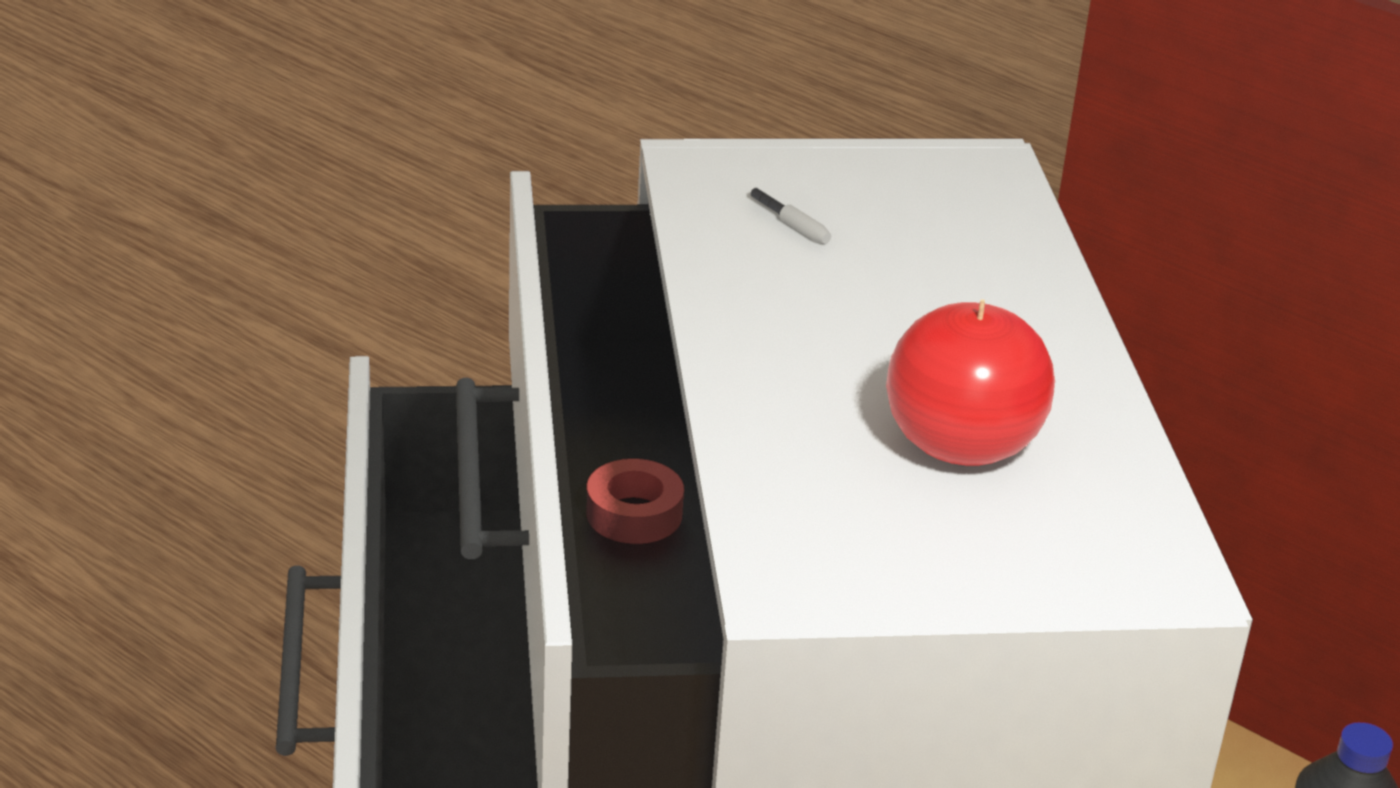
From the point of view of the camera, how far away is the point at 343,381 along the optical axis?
3.25m

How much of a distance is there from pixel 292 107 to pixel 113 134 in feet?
1.00

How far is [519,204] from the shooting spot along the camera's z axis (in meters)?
1.36

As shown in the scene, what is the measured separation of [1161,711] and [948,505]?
0.461 ft

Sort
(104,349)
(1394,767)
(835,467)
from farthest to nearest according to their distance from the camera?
(104,349), (1394,767), (835,467)

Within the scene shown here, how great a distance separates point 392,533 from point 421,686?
0.497 ft

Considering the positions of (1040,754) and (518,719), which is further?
(518,719)

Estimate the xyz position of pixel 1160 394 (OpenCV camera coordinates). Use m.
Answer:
(0.400, 0.000, 1.986)

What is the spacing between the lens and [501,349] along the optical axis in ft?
10.95

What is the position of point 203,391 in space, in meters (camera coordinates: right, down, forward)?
(-0.696, -0.004, 3.209)

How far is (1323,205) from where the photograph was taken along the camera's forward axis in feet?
5.92

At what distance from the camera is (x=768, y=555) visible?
1.07 meters

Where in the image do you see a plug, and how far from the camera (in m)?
(794, 217), 1.321 m

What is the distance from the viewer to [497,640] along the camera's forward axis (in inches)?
55.75

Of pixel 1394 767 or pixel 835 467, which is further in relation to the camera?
pixel 1394 767

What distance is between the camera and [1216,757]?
110.2 cm

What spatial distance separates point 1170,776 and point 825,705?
0.18 meters

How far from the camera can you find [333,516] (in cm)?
299.0
